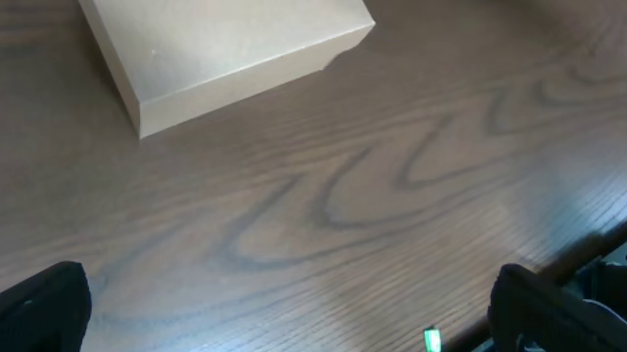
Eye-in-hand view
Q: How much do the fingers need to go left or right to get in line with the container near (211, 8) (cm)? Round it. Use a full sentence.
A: The side offset from the fingertips to the container near (211, 8) works out to 5 centimeters to the left.
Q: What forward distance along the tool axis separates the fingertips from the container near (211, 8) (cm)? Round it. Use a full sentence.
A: Along where the gripper points, the separation between its tips and the container near (211, 8) is 24 centimeters.
